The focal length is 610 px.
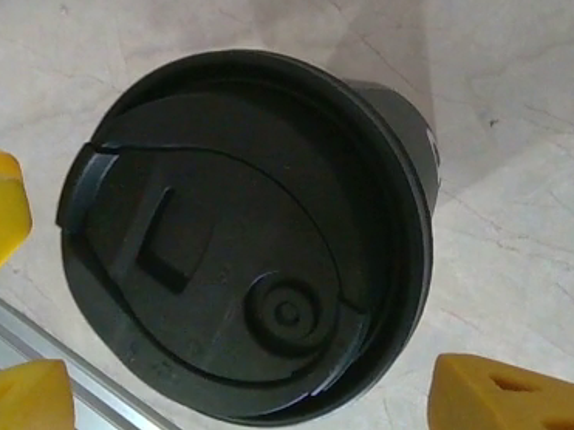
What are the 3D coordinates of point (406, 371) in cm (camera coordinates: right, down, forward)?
(4.9, 6.4, 26.2)

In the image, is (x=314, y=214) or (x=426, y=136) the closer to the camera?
(x=314, y=214)

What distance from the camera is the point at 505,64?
21.5 centimetres

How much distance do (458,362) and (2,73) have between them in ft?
0.967

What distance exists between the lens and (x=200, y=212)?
0.129m

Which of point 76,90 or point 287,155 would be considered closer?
point 287,155

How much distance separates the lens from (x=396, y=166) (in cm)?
12.3

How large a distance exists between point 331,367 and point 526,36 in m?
0.144

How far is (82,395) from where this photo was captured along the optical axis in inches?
13.45

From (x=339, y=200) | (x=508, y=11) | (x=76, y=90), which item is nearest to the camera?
(x=339, y=200)

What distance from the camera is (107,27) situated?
0.897 ft

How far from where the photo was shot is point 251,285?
5.06 inches

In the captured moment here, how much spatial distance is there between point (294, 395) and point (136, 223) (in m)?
0.050

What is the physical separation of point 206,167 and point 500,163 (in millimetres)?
137

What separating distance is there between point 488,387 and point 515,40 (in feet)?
0.534

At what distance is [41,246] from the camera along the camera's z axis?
32.7 cm

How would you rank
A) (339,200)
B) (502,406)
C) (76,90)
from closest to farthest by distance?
(502,406)
(339,200)
(76,90)

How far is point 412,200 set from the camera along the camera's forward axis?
0.124 metres

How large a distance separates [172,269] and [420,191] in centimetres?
5.6

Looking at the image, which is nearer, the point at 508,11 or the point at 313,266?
the point at 313,266

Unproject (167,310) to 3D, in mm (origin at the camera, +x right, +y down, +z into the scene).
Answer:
(-27, 21, 138)

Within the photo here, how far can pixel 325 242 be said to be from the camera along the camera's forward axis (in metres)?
0.121

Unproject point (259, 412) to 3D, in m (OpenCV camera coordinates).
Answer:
(-0.006, 0.043, 0.137)
